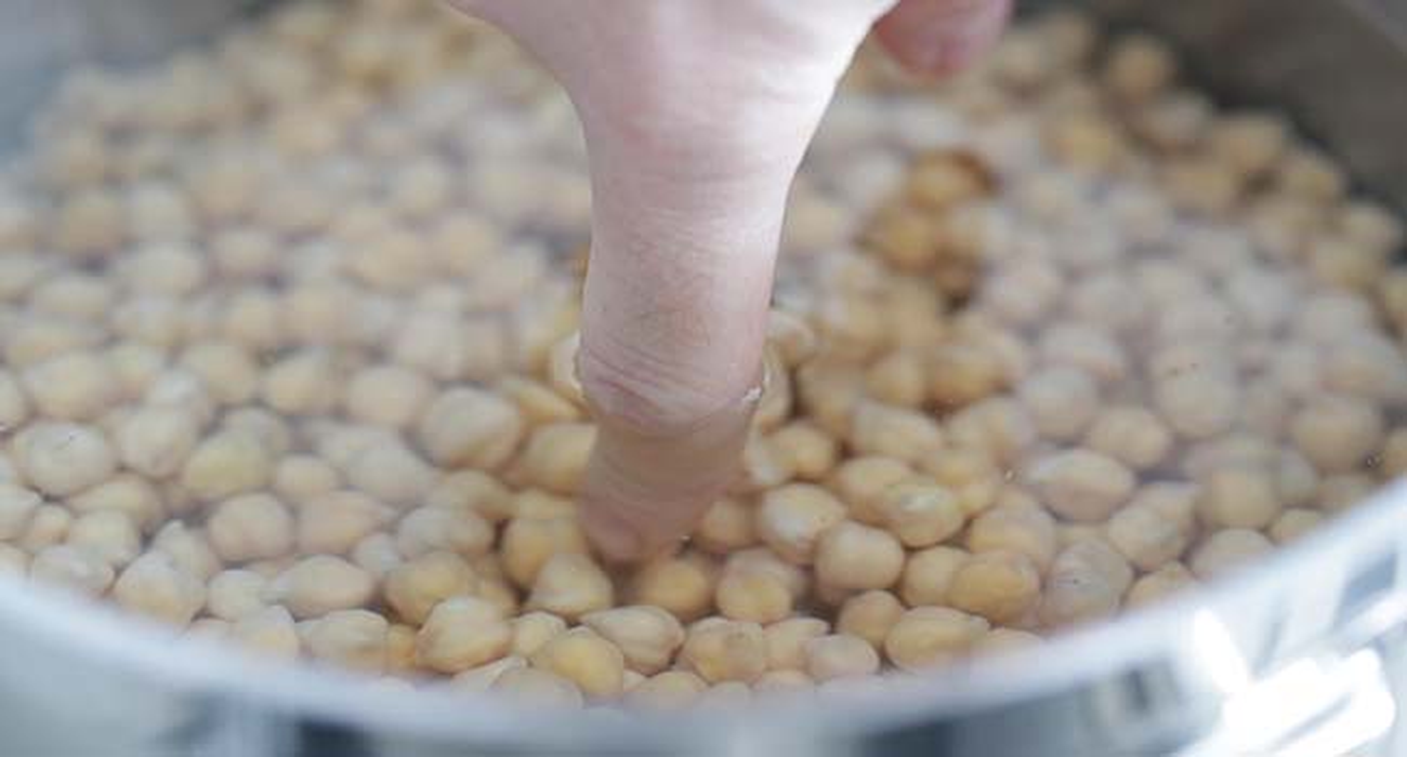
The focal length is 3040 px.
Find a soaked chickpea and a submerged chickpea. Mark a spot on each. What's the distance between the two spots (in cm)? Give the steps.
Soaked chickpea: at (931, 636), depth ≈ 34.1 cm
Submerged chickpea: at (321, 587), depth ≈ 34.7 cm
Difference in the image plane ≈ 6.9 cm
Depth difference = 34.7 - 34.1 = 0.6 cm
Straight-line distance = sqrt(difference in the image plane^2 + depth difference^2) = sqrt(6.9^2 + 0.6^2) = 6.9 cm
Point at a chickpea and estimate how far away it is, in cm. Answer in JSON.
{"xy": [1081, 483], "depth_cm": 36.4}
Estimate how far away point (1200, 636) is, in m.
0.269
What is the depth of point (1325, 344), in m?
0.388
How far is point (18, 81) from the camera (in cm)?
42.4
